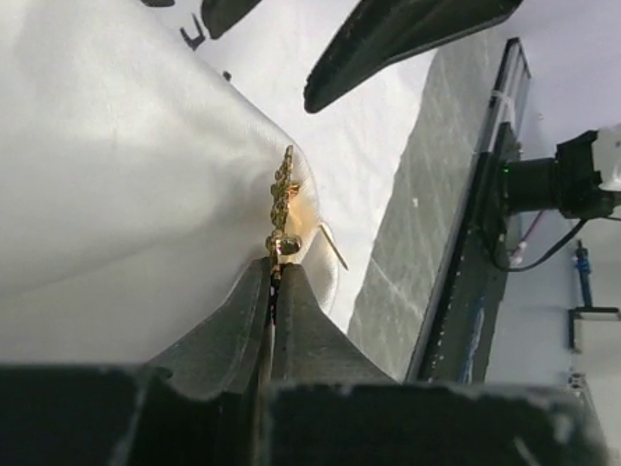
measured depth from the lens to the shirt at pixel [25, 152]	16cm
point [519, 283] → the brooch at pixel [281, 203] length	66cm
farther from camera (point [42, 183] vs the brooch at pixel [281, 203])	point [42, 183]
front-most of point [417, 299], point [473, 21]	point [473, 21]
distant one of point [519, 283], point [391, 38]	point [519, 283]
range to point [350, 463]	3cm
